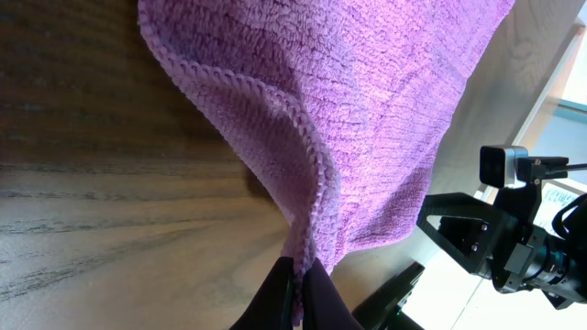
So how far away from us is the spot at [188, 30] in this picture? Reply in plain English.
Depth: 3.3 inches.

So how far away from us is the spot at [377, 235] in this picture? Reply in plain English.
Depth: 9.9 inches.

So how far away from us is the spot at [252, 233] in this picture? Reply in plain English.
Depth: 6.0 inches.

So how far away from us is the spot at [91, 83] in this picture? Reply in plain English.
Depth: 2.9 inches.

